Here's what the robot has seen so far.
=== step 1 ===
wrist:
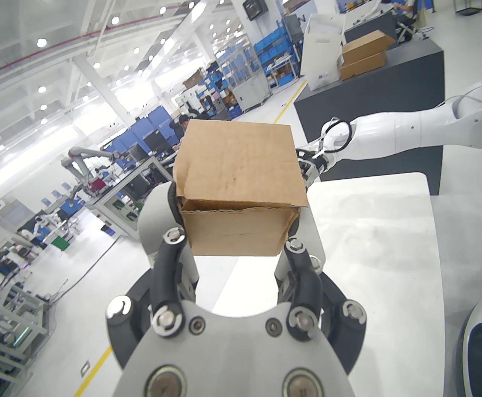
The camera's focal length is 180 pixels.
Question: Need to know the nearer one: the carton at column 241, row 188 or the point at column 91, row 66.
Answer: Going with the carton at column 241, row 188.

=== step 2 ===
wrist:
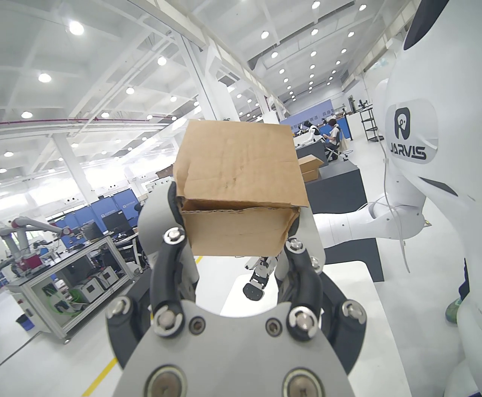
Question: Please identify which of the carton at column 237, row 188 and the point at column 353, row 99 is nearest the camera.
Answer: the carton at column 237, row 188

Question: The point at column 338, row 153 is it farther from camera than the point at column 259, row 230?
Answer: Yes

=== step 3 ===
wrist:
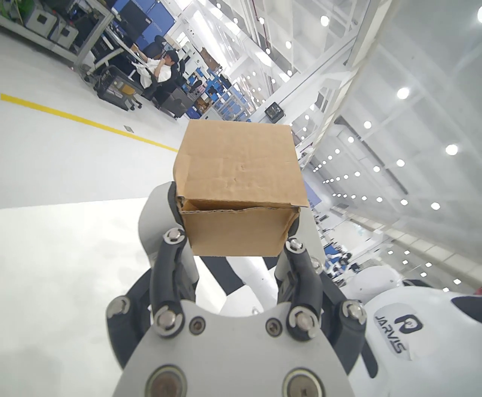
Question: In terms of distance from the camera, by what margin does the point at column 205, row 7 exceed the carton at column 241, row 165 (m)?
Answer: Roughly 6.07 m.

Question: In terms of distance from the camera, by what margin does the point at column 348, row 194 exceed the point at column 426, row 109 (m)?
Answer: It's 3.65 m farther away.

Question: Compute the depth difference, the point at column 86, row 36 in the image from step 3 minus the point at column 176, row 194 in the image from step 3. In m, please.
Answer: Around 2.05 m deeper.

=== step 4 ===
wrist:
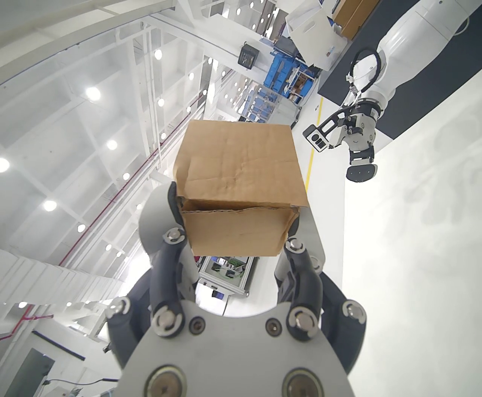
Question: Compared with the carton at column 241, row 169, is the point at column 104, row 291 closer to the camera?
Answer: No

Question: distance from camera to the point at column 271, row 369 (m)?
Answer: Its depth is about 0.05 m.

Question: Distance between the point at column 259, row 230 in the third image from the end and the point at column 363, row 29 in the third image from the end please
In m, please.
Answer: Around 9.05 m.

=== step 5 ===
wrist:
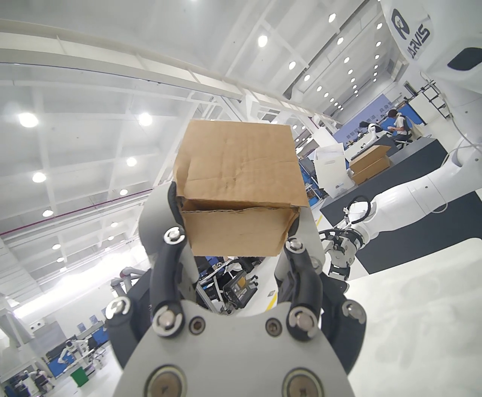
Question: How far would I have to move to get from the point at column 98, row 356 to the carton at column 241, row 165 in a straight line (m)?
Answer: Close to 8.59 m.

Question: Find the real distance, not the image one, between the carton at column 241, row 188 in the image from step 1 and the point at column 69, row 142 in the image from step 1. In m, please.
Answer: 8.95 m

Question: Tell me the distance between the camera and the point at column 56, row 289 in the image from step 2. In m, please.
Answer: Depth: 2.23 m.

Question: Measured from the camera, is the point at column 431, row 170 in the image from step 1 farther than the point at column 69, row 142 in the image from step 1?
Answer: No

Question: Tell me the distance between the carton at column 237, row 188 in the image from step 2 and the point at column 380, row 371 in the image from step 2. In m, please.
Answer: 0.60 m

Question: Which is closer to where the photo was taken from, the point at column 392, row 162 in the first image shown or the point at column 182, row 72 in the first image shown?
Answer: I'd say the point at column 392, row 162 in the first image shown.

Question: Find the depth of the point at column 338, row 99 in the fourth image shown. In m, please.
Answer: The depth is 1.06 m.

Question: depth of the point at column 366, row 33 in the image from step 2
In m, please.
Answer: Estimated at 5.63 m.

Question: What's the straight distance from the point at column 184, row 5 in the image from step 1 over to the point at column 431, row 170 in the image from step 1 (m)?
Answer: Roughly 9.52 m in a straight line.

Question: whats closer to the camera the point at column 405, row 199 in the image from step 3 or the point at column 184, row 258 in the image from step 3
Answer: Should be the point at column 184, row 258 in the image from step 3.

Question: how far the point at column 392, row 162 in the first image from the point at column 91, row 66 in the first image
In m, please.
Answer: I get 8.57 m.

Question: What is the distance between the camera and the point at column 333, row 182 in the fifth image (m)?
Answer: The depth is 1.30 m.

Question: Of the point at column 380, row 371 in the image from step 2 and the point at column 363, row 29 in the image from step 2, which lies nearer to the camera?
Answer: The point at column 380, row 371 in the image from step 2, by the look of it.

